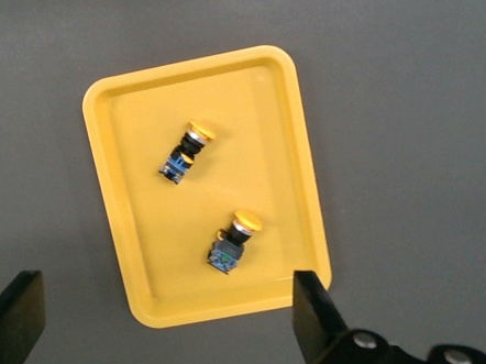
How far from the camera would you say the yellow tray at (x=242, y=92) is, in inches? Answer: 21.4 in
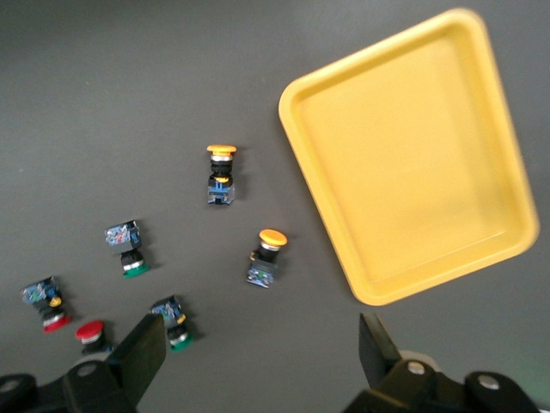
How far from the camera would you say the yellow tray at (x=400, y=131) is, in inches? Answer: 17.7 in
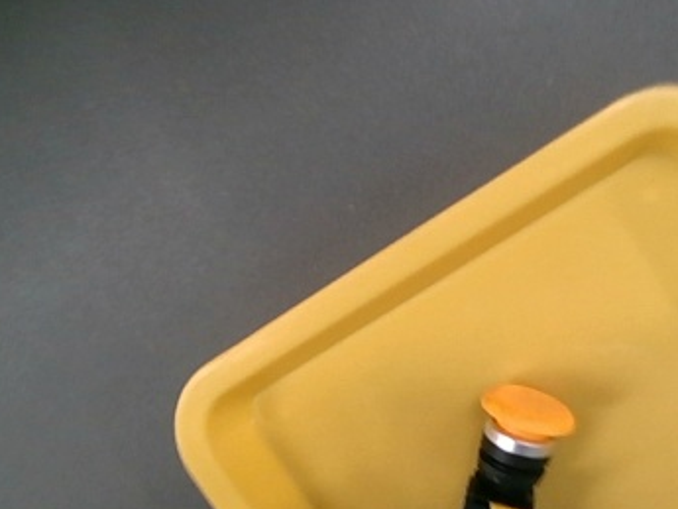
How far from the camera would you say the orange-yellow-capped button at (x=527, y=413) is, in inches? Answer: 11.9 in
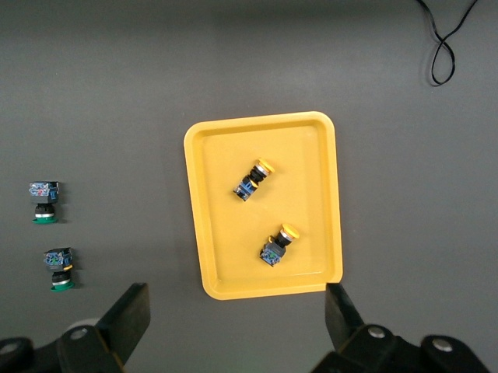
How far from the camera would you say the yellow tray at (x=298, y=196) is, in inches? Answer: 22.4 in
